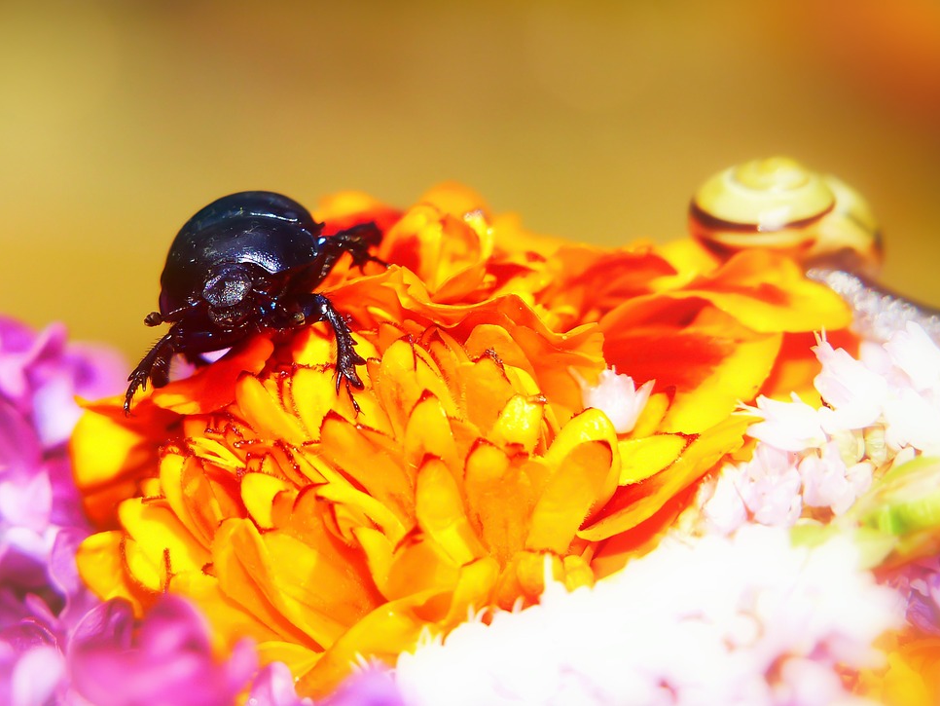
Operator: How long is the orange flower at (433, 436), measured along its longest visible side?
Robot: Around 5.0 cm.
Operator: Need the farther of the orange petal at (668, 480) and the snail shell at (787, 214) from the camera.
Robot: The snail shell.
